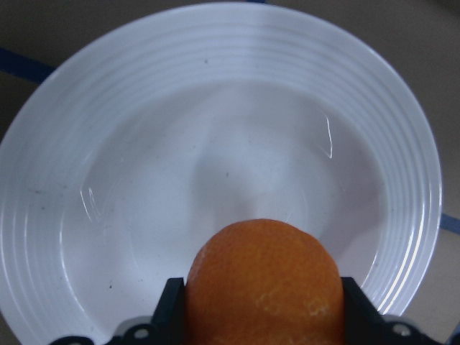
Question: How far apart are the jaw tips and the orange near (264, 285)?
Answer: approximately 4.5 cm

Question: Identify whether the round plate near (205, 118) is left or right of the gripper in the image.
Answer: left

